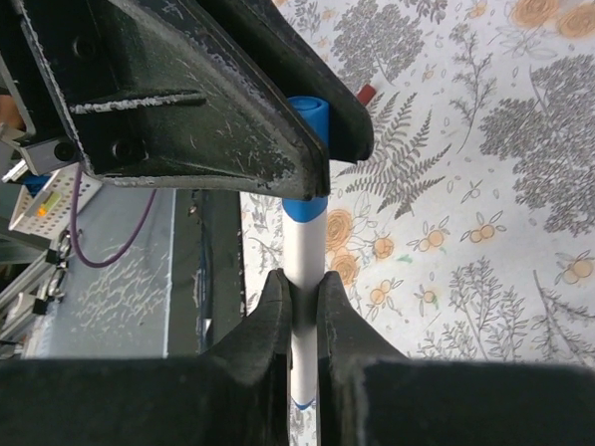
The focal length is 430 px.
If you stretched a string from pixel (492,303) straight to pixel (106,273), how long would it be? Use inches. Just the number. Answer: 22.8
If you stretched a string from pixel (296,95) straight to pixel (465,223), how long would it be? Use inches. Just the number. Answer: 8.8
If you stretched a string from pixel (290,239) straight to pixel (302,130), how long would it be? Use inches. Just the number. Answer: 1.4
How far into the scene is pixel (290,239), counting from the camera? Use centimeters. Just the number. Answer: 12.1
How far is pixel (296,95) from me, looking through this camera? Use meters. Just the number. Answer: 0.111
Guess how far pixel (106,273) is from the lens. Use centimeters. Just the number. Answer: 66.6
